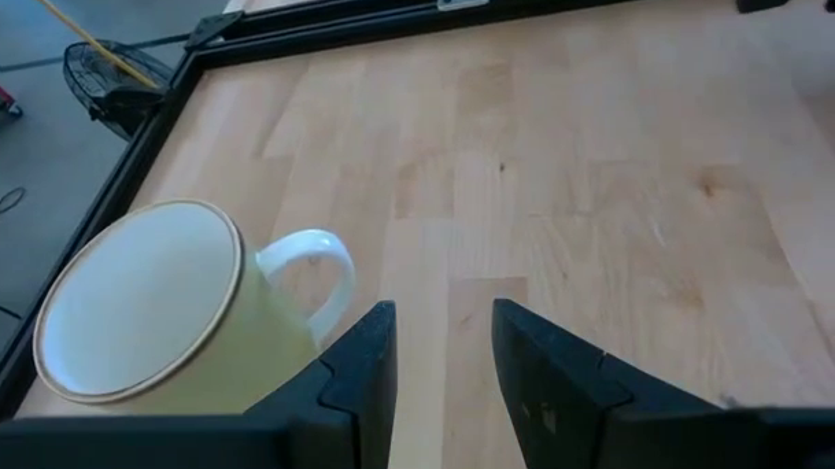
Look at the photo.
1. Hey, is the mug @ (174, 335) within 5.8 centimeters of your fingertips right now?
no
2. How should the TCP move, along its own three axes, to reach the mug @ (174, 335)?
left: 9.6 centimeters / down: 3.7 centimeters / forward: 4.8 centimeters
